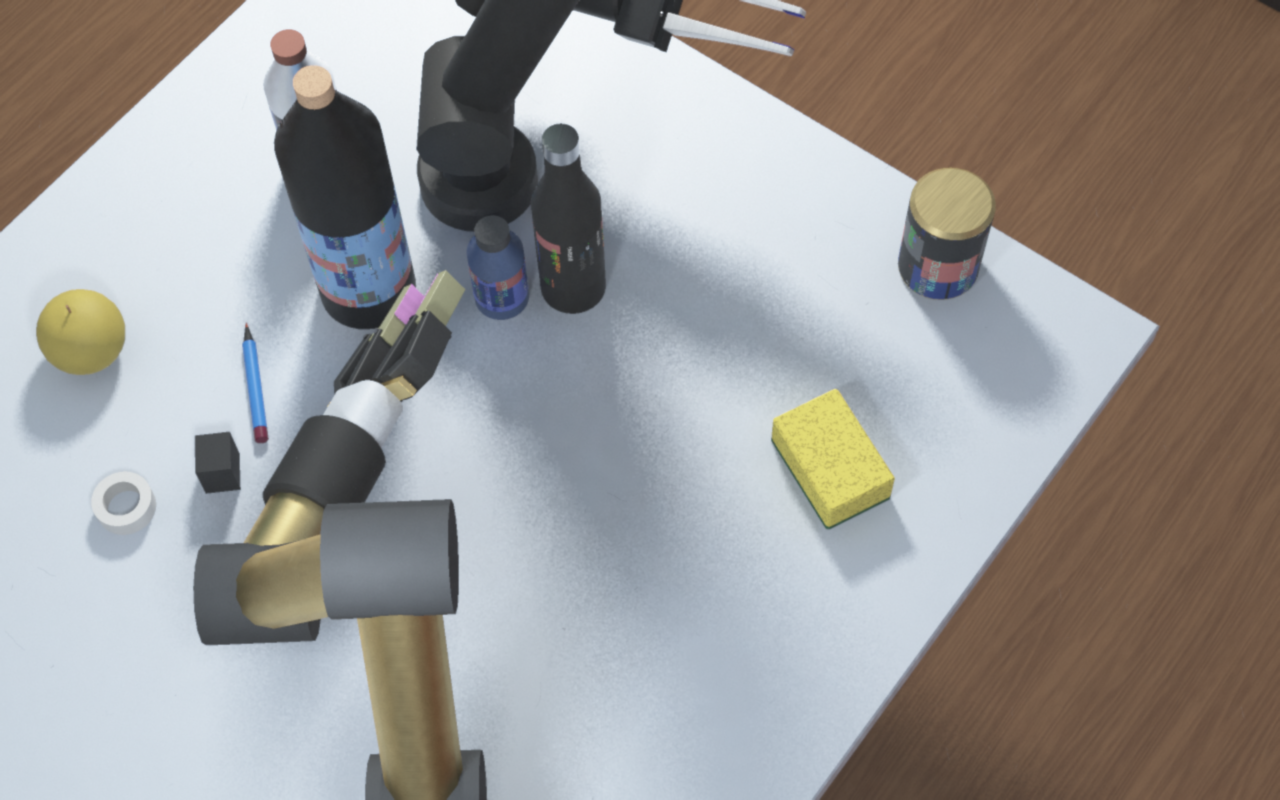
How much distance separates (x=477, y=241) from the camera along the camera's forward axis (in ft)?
5.479

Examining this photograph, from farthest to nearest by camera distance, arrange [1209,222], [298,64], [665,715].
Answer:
[1209,222] → [298,64] → [665,715]

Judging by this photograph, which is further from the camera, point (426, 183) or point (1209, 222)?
point (1209, 222)

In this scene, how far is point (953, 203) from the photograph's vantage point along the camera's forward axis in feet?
5.502

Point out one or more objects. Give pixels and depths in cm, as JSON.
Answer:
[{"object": "marker", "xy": [254, 388], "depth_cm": 171.4}]

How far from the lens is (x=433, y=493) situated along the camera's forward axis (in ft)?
5.507

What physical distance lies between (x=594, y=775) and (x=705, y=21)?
143.5 centimetres

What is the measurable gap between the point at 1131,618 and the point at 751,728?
0.879 metres

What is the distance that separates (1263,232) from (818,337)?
105.4cm

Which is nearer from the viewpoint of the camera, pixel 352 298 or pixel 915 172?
pixel 352 298

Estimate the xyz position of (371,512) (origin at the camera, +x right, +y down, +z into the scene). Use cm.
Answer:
(-16.5, 6.9, 119.3)

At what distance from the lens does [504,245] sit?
5.484ft

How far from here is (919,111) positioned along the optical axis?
2.648 meters

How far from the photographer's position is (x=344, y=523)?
118.6cm

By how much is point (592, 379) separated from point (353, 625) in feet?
0.996

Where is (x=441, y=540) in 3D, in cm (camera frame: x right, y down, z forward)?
(-12.0, 8.5, 117.8)

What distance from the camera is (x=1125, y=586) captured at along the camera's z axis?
7.629 feet

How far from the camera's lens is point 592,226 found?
1648mm
